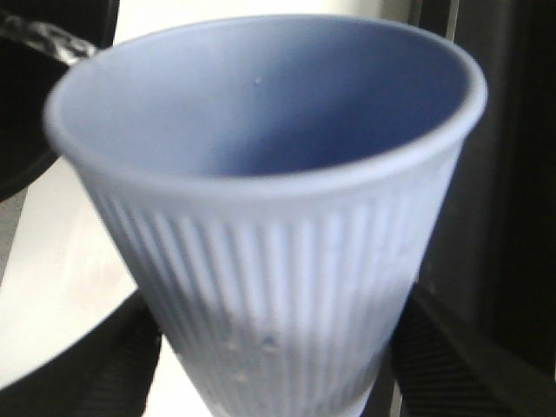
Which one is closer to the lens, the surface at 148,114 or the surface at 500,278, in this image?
That's the surface at 148,114.
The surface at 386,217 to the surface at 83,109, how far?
~0.064m
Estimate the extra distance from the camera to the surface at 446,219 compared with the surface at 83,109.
Roughly 0.262m farther from the camera.
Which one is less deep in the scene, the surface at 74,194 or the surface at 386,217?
The surface at 386,217 is closer.
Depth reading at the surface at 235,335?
0.078m.
